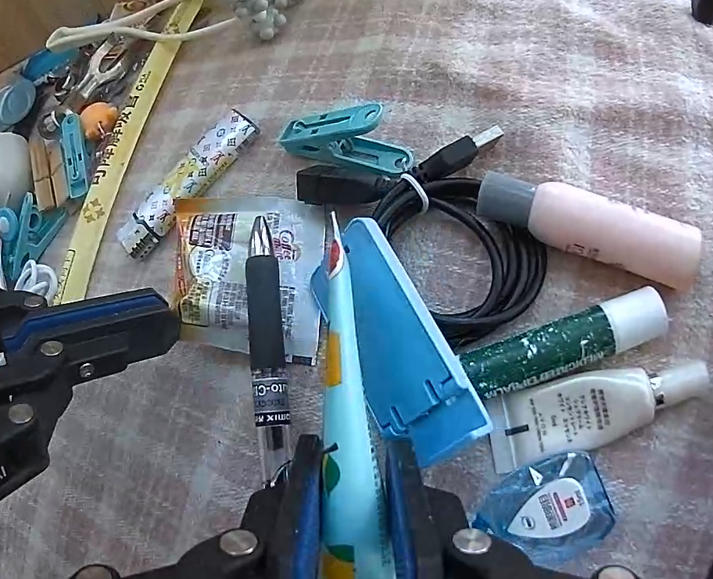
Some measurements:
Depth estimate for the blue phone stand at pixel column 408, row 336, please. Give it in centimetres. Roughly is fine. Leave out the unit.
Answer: 13
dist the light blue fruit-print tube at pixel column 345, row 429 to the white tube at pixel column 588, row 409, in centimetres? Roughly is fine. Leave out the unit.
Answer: 7
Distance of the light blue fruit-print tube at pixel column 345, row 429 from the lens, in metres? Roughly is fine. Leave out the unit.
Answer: 0.11
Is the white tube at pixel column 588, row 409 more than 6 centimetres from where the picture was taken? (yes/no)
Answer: Yes.
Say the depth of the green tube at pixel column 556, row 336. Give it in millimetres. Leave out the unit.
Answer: 124
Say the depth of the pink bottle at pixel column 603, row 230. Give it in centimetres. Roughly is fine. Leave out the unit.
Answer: 13
